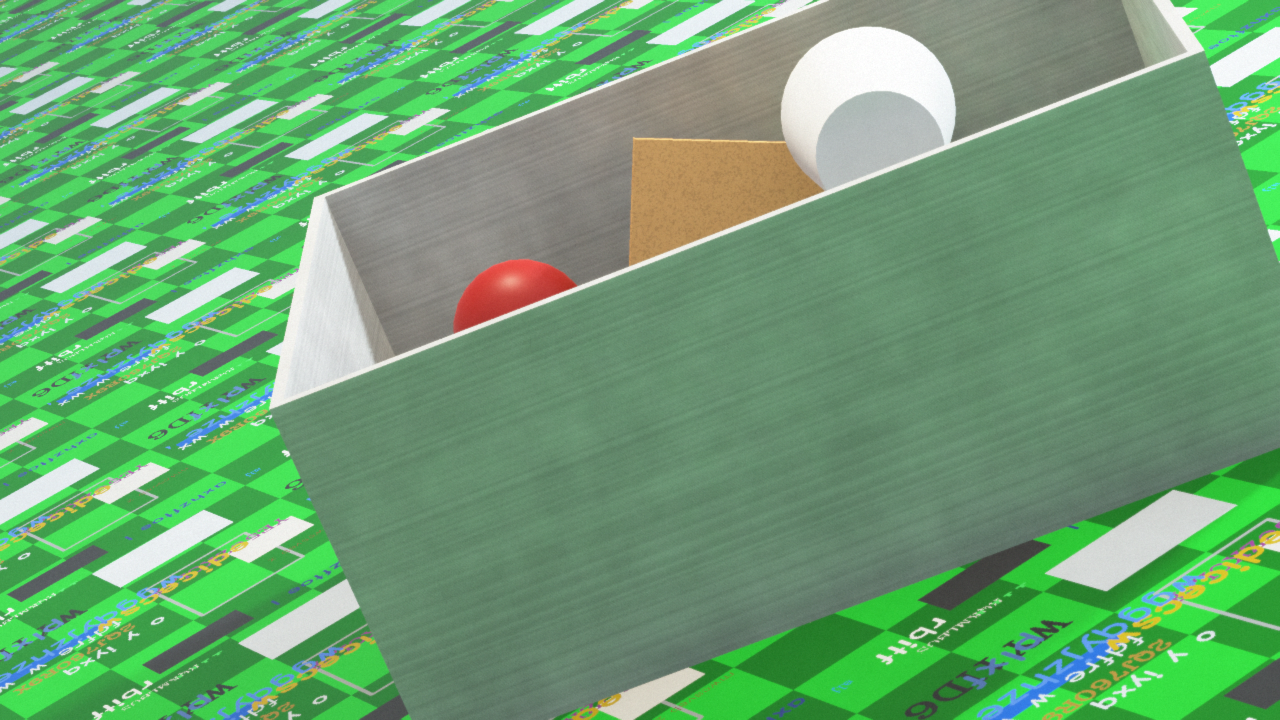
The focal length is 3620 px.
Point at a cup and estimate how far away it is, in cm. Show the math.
Position in the image: (865, 105)
Endpoints: (783, 130), (943, 69)
Size in the image = sqrt((943 - 783)^2 + (130 - 69)^2) = 171 px
Physical size ≈ 7.3 cm
Depth = focal length * physical size / size in the image = 3620 * 7.3 / 171 = 154.5 cm
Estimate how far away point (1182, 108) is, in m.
1.432
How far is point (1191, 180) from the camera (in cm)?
144.2
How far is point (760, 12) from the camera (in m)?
2.447
